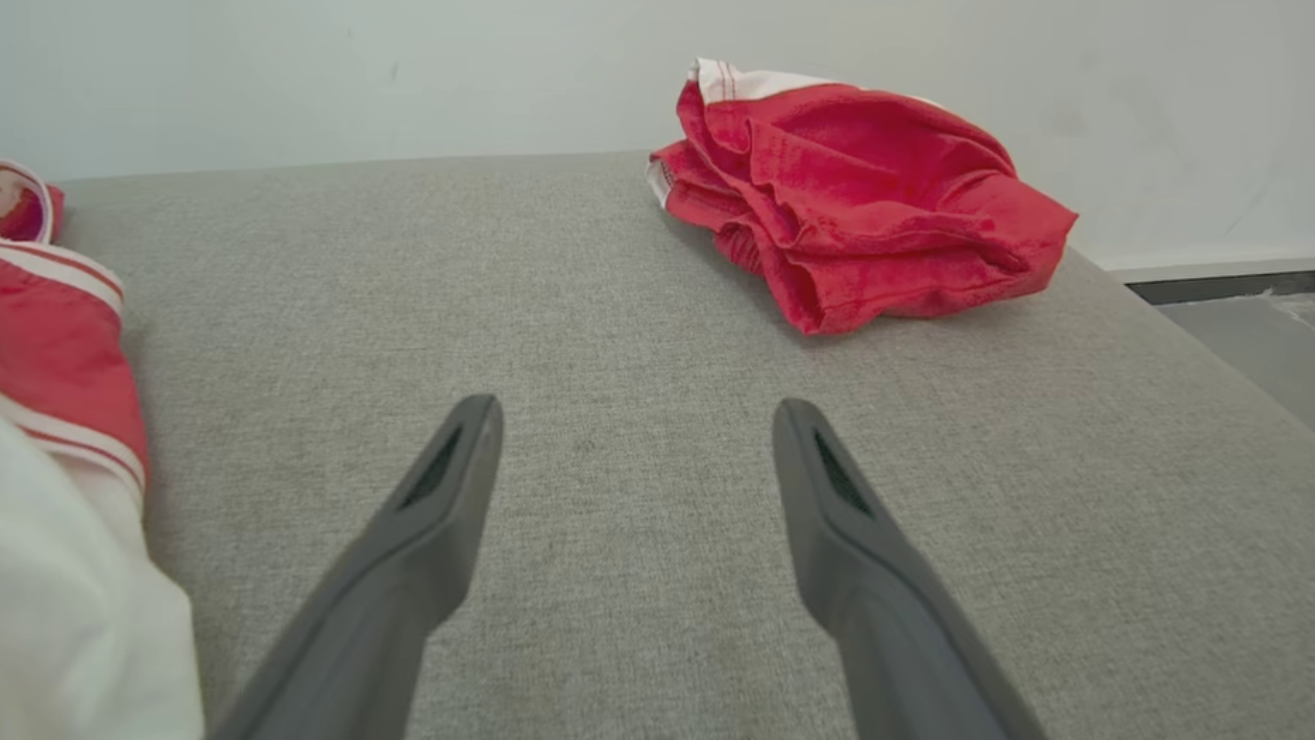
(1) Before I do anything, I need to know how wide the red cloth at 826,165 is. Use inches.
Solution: About 7.2 inches.
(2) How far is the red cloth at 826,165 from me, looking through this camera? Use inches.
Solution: Its depth is about 12.6 inches.
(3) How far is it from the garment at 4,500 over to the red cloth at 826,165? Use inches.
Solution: It's about 12.0 inches.
